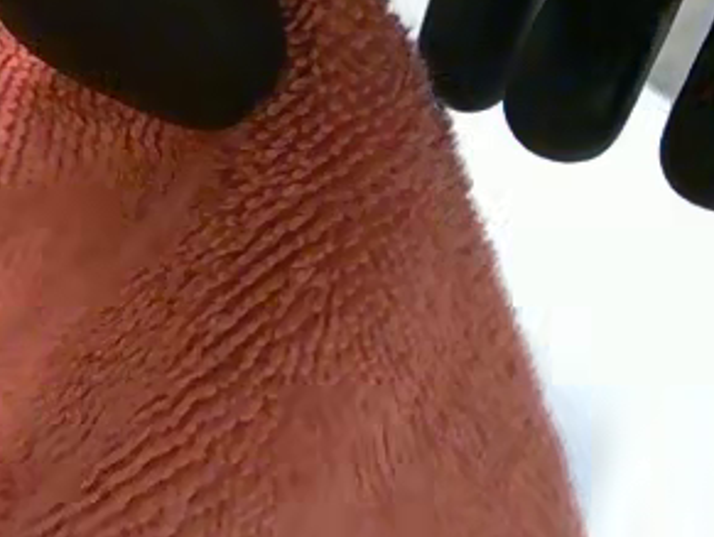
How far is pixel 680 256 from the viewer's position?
441 millimetres

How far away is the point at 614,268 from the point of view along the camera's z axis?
0.42 meters

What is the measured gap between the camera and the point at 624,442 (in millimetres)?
349

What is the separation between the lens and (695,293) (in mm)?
426

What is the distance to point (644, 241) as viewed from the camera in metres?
0.44

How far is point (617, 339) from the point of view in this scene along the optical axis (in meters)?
0.39
